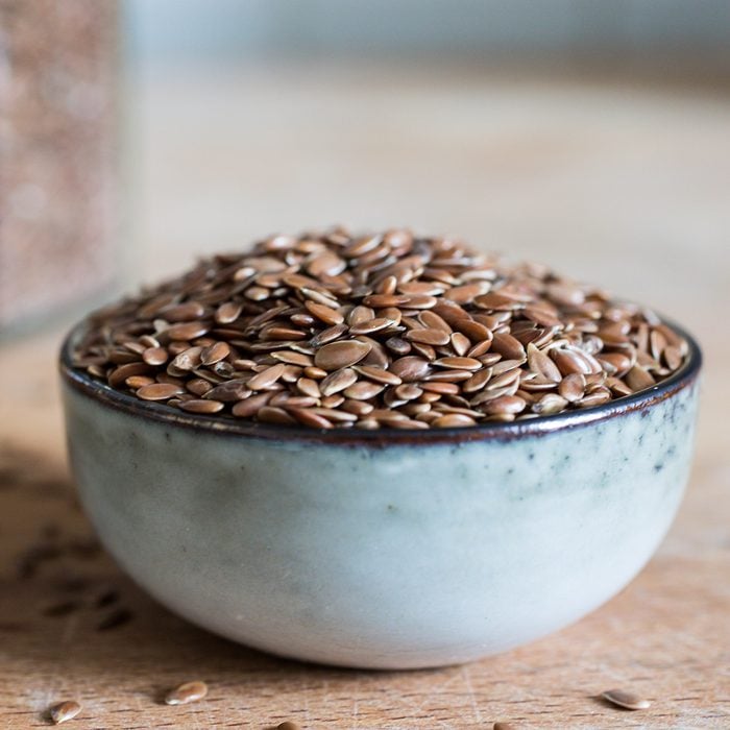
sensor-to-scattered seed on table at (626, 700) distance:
19 centimetres
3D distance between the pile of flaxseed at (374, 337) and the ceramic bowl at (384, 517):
2 centimetres
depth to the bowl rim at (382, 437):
17 centimetres
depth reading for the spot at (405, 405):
17 centimetres
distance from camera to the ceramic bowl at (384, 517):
17 centimetres
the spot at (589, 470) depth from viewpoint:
18 centimetres
